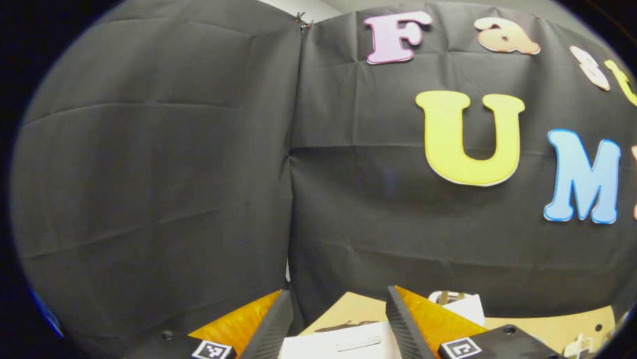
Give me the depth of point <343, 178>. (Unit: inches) 32.0 in
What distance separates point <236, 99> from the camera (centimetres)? 74.8 cm
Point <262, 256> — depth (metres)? 0.838 m
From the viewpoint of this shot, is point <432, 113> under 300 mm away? no
